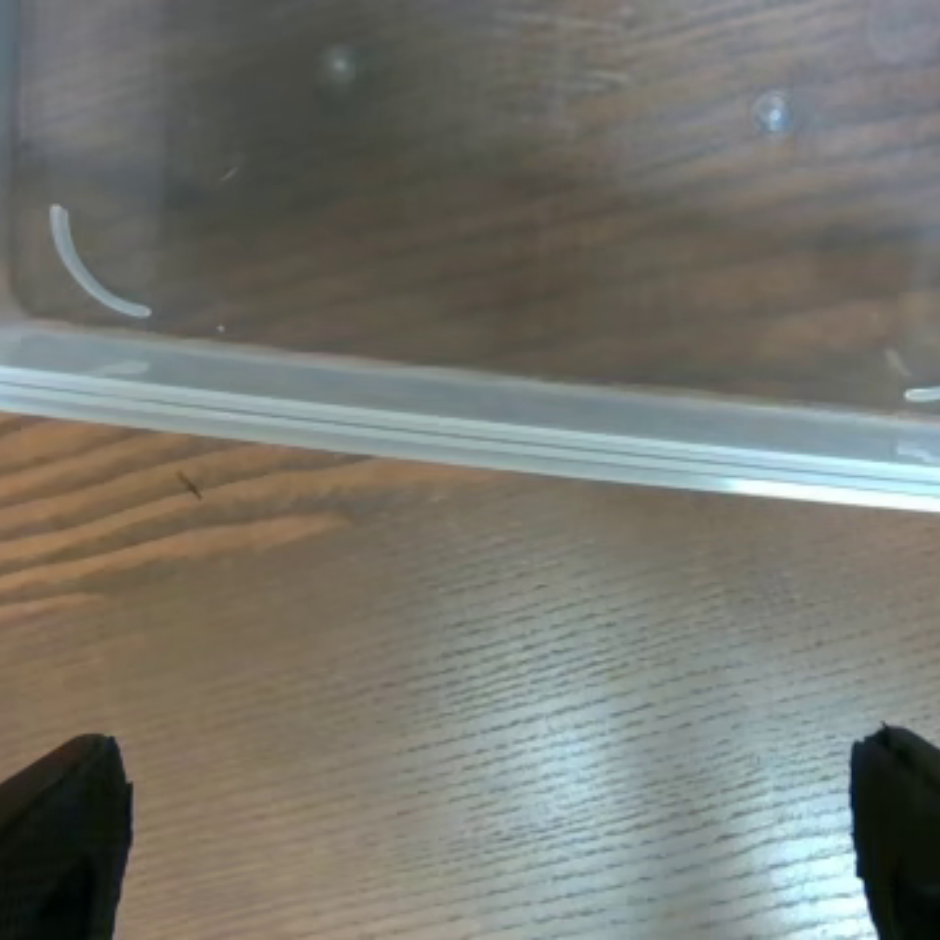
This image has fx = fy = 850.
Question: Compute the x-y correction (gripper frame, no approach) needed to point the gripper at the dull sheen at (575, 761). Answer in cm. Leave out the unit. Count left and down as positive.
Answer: (-1.5, 11.9)

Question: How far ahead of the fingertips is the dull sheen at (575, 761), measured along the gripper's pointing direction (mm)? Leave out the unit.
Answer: 121

